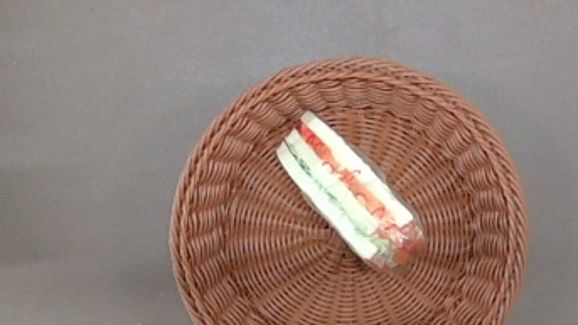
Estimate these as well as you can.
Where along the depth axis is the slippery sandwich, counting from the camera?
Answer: 48.5 cm
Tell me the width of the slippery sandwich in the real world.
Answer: 5.2 cm
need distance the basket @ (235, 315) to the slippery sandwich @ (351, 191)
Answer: 17.0 cm
